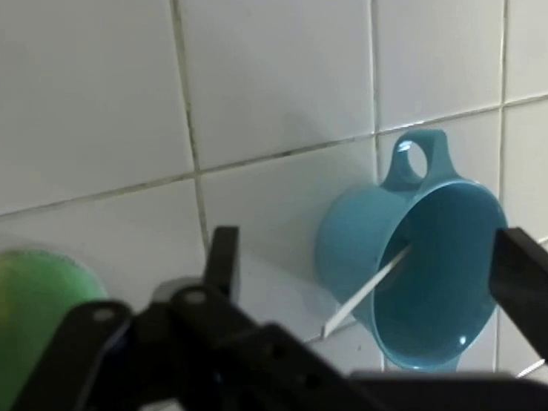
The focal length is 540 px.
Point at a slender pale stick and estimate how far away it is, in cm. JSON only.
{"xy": [376, 279], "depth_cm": 24.4}
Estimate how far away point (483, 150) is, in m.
0.359
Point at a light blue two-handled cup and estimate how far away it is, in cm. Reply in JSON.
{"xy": [426, 310], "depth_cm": 30.8}
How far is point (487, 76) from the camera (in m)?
0.347
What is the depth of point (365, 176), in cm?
31.0
